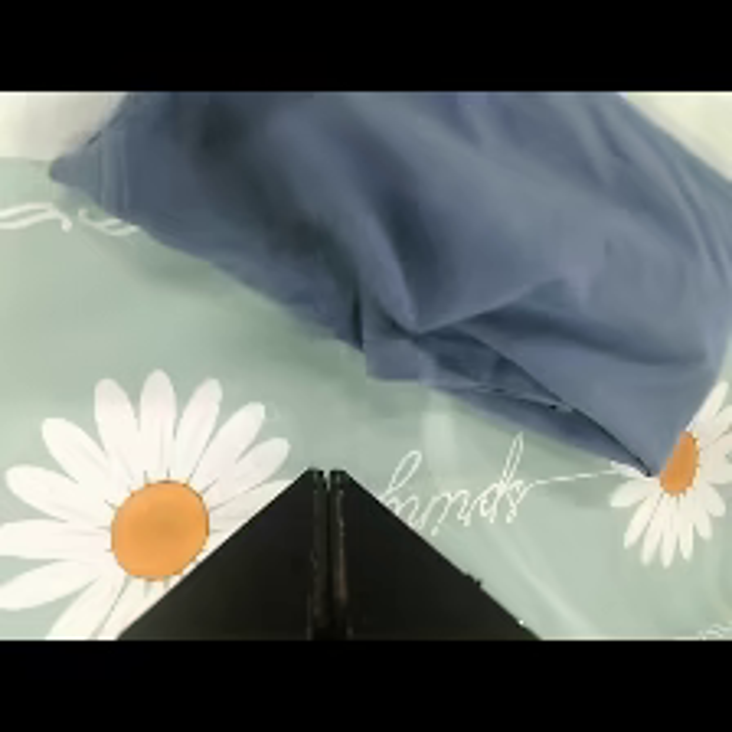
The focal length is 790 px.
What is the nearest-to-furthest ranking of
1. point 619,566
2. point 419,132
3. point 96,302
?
point 96,302 → point 419,132 → point 619,566

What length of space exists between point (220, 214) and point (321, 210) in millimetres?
43

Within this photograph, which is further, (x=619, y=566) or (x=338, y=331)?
(x=619, y=566)

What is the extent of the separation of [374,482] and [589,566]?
0.154 metres

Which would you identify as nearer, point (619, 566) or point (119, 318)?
point (119, 318)

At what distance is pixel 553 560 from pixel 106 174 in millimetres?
288

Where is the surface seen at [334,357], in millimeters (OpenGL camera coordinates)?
(-3, 9, -329)

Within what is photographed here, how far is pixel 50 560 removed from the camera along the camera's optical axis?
0.905 feet

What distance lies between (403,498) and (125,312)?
149mm

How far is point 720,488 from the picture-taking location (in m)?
0.480

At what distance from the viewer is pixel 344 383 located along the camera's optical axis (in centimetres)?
33.2

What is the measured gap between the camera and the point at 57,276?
0.880ft

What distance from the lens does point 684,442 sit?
45.8 cm

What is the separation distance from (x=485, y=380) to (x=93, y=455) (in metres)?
0.181

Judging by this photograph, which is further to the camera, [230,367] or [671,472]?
[671,472]

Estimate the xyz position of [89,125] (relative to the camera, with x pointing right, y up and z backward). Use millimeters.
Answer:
(-86, 87, -269)

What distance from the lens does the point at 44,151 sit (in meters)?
0.262

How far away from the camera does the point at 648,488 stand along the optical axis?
44.4 centimetres

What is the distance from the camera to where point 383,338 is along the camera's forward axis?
34.0cm

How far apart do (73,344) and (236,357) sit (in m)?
0.062

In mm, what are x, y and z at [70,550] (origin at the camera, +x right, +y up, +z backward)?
(-96, -61, -279)

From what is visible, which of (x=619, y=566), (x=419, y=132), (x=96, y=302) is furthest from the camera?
(x=619, y=566)

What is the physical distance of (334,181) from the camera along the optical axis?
315mm
